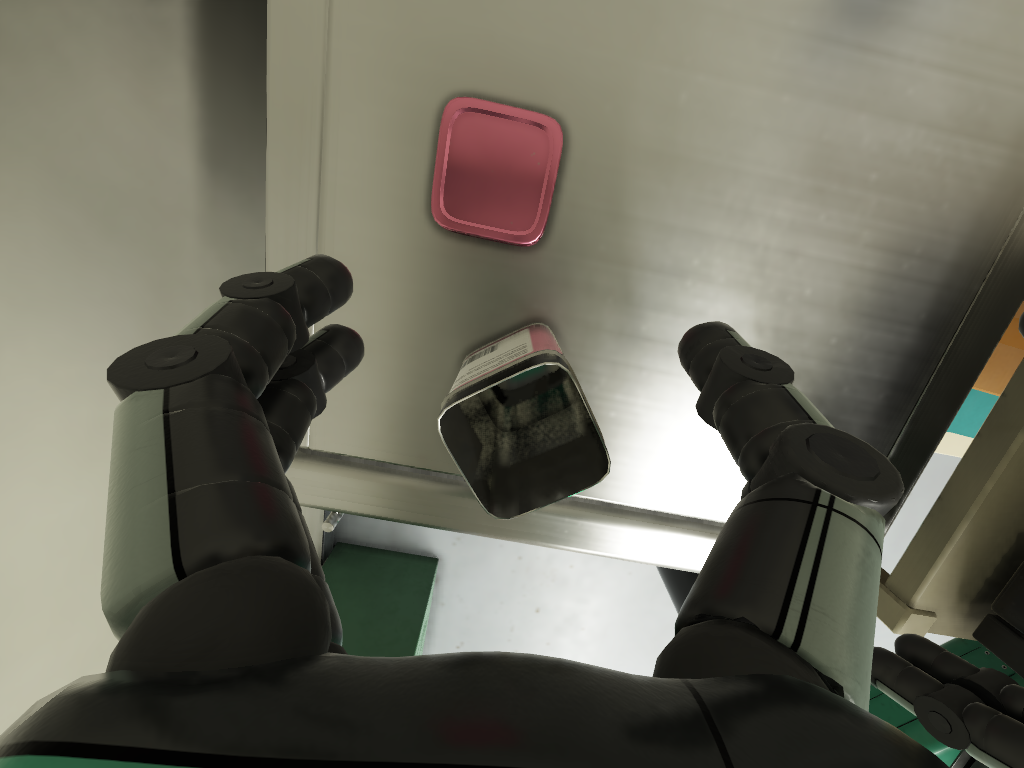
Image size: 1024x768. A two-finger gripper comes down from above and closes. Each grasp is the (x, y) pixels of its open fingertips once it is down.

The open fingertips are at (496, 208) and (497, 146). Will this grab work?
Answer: No

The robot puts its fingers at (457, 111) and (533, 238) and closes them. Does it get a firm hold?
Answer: No

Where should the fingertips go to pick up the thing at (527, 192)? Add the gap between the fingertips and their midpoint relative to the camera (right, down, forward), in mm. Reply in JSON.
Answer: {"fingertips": [[428, 163], [562, 192]], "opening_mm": 90, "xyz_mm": [-10, -136, 261]}

